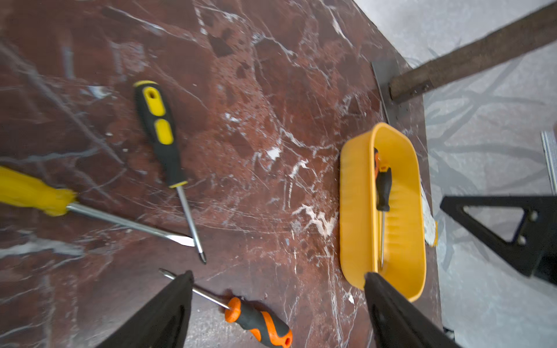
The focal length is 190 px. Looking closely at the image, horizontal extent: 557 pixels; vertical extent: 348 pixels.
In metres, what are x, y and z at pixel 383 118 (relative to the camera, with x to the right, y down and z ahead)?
(0.245, -0.117, 0.449)

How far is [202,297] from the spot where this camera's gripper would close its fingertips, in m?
0.13

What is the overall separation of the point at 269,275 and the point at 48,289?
17.7 centimetres

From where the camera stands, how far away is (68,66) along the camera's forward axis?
14.8cm

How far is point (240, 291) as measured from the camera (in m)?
0.20

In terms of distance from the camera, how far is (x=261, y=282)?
0.722ft

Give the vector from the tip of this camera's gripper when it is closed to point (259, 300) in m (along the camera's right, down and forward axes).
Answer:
(-0.020, 0.081, 0.120)

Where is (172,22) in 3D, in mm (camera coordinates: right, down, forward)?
(-105, -142, 197)

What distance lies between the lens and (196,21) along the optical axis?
21.2cm

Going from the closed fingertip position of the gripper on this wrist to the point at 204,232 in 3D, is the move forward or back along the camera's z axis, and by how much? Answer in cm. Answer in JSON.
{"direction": "forward", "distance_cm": 9.5}

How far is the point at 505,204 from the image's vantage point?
18.1 centimetres

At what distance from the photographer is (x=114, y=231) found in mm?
152

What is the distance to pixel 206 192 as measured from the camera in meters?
0.20

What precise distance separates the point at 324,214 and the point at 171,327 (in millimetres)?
241

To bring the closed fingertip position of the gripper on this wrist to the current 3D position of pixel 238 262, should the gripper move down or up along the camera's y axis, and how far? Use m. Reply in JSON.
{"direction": "down", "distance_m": 0.038}

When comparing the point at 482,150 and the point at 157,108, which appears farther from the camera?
the point at 482,150

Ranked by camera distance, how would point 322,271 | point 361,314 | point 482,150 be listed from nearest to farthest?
point 322,271, point 361,314, point 482,150

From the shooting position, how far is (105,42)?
6.41 inches

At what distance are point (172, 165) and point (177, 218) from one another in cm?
4.6

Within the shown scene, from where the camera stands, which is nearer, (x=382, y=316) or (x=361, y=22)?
(x=382, y=316)

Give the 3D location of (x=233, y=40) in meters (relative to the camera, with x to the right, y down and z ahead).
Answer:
(-0.053, -0.150, 0.236)

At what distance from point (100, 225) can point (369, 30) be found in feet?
1.91

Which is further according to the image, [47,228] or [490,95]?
[490,95]

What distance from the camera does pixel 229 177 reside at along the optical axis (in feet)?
0.70

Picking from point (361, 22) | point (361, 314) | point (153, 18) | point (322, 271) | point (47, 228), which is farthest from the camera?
point (361, 22)

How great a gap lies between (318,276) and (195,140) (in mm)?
229

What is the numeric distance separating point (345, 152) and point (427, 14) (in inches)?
18.30
